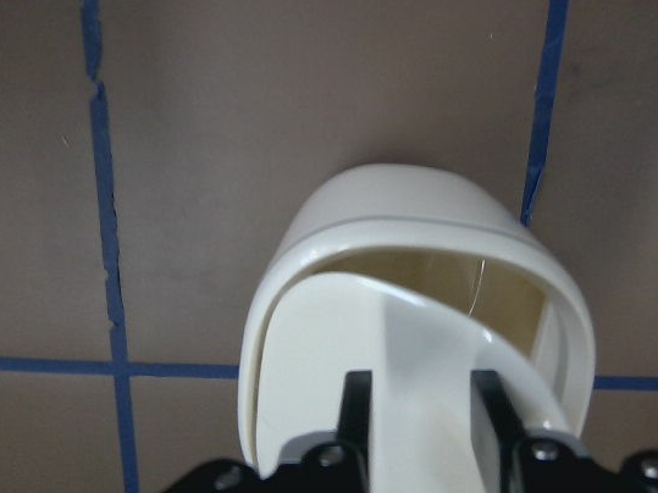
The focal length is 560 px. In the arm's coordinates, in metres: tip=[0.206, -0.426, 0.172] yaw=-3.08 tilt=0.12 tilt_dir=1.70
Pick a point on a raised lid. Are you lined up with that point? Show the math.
Raised lid: pixel (407, 336)
Spot straight below the gripper: (419, 384)
Gap right in the picture ≈ -0.004 m
Gap up in the picture ≈ 0.014 m
Picture right, in the arm's axes = (cos(yaw), sin(yaw)) = (cos(-3.08), sin(-3.08)) = (-0.998, -0.062)
Picture up, in the arm's axes = (-sin(yaw), cos(yaw)) = (0.062, -0.998)
Move = gap right · picture right + gap up · picture up = -0.004 · (-0.998, -0.062) + 0.014 · (0.062, -0.998) = (0.005, -0.014) m
Goal = tip + move = (0.206, -0.426) + (0.005, -0.014) = (0.211, -0.440) m
Distance to move = √(0.005² + (-0.014)²) = 0.015 m
Lined up (within 0.02 m)? 0.015 < 0.02, so yes
